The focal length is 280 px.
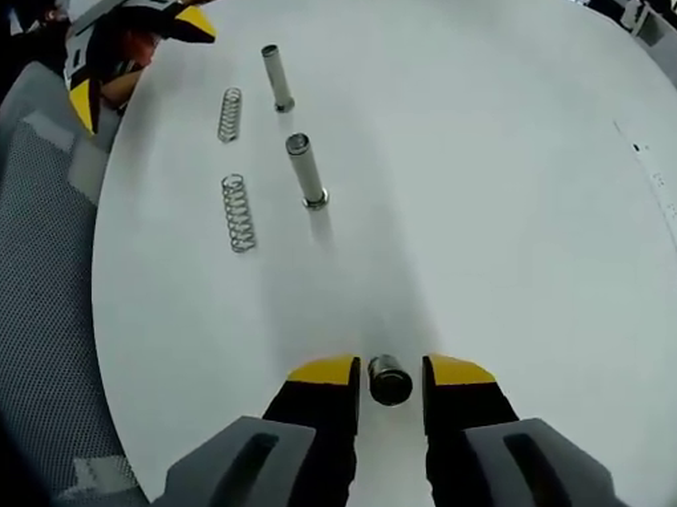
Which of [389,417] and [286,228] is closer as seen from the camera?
[389,417]

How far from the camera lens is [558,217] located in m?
0.159

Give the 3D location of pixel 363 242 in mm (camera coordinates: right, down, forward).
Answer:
(15, -7, 167)

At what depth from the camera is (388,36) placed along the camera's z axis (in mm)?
231

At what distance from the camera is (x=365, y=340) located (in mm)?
151

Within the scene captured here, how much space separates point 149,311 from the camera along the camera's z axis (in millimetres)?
166

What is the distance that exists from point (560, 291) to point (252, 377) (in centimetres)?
20.4

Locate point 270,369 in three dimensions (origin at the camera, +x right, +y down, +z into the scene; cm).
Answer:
(-4.1, 6.7, 15.0)

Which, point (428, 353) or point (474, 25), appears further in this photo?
point (474, 25)

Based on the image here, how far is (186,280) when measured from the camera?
0.170 metres

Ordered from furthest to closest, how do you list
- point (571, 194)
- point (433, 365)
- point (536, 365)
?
1. point (571, 194)
2. point (536, 365)
3. point (433, 365)

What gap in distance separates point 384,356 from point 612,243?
0.206 meters

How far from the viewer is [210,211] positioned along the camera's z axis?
0.183 meters

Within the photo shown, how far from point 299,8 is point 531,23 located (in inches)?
14.18

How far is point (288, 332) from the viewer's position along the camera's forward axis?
156mm

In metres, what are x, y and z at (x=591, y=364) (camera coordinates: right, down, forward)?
(0.171, 0.084, 0.125)

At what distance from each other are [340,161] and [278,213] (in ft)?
0.180

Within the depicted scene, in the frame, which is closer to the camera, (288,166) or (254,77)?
(288,166)

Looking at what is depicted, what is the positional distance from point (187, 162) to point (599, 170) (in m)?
0.366

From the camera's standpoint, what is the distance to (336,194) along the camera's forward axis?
178 millimetres

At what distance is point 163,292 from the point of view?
169mm

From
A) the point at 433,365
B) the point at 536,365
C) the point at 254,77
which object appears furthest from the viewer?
the point at 254,77

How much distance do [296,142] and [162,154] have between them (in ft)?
0.552
